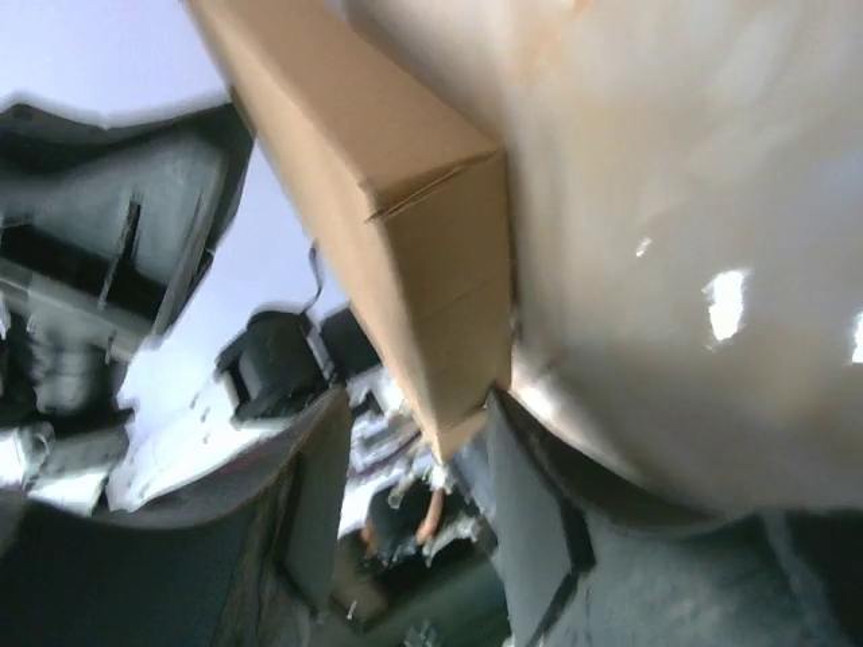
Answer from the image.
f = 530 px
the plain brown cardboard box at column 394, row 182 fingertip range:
3.1in
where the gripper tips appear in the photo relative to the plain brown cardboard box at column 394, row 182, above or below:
below
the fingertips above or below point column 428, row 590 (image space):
above
